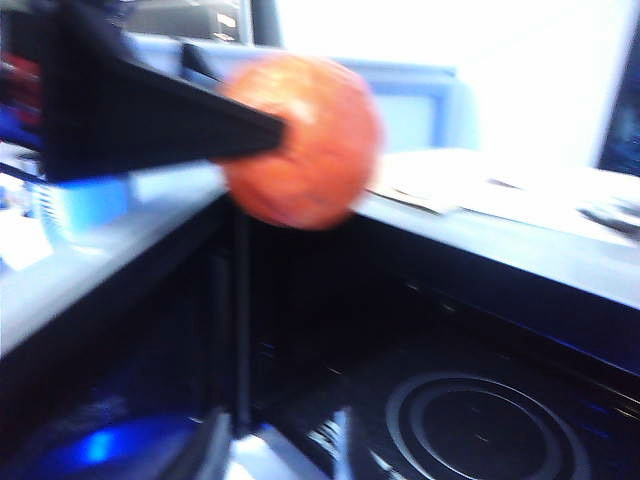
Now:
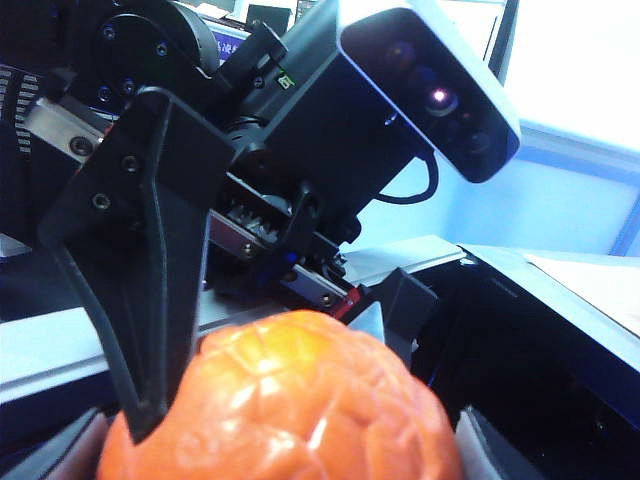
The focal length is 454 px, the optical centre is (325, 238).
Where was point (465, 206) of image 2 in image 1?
hidden
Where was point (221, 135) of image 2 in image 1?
moved
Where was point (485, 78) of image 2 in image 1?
moved
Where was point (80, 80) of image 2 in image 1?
moved
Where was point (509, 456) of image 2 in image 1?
on the gripper
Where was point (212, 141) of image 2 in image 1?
moved
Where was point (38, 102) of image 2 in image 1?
moved
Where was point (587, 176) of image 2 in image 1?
[390, 98]
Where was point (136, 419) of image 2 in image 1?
on the gripper
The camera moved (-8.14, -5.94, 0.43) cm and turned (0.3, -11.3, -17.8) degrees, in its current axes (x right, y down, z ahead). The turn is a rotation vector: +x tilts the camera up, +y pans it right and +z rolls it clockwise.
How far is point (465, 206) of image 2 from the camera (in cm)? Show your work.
Match in image 1: hidden, so can't triangulate
Estimated depth ≈ 57.2 cm
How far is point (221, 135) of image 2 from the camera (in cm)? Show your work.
Match in image 1: it moved, so can't triangulate
Estimated depth ≈ 13.5 cm
